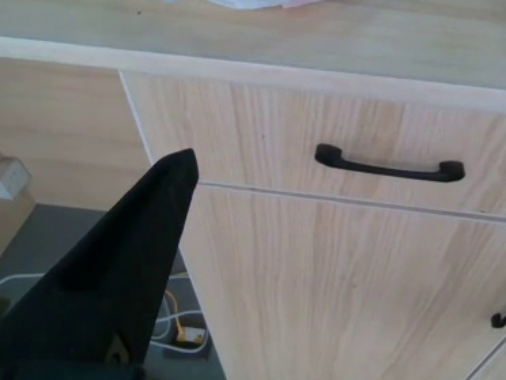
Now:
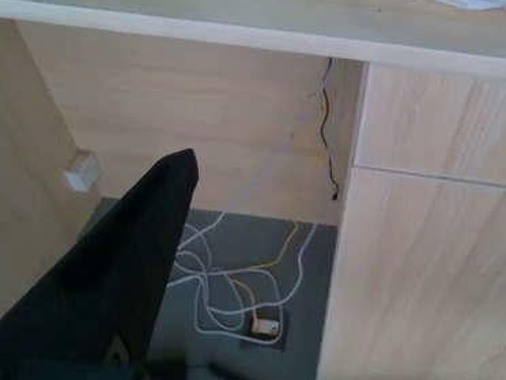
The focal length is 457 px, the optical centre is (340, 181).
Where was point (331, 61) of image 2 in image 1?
hidden
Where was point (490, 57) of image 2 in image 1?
[237, 62]
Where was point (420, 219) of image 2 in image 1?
[249, 232]
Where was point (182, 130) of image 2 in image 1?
[100, 134]
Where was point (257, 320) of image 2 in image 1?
[182, 328]
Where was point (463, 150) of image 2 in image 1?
[255, 160]
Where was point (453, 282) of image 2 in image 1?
[314, 294]
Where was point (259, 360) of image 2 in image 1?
[182, 368]
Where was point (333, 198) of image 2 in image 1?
hidden
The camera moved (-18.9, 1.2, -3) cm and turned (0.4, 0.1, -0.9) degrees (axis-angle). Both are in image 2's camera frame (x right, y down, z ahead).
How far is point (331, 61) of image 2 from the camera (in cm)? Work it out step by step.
Same point in image 1: hidden, so can't triangulate
Estimated depth ≈ 91.3 cm
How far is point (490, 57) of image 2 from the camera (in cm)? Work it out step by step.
Same point in image 1: (237, 62)
Lens distortion: small
With the camera's turn undone = (237, 62) rotated by (-0.4, -0.1, 0.9) degrees = (238, 64)
Shift in x = 238 - 490 = -252 px
Pixels from centre = 238 - 340 = -102 px
Depth = (focal length * move right - pixels from centre * move ahead) / shift = (457 * (-18.9) - (-102) * (-3)) / (-252) = (-8637.3 - 306) / (-252) = -8943.3 / (-252) = 35.5 cm
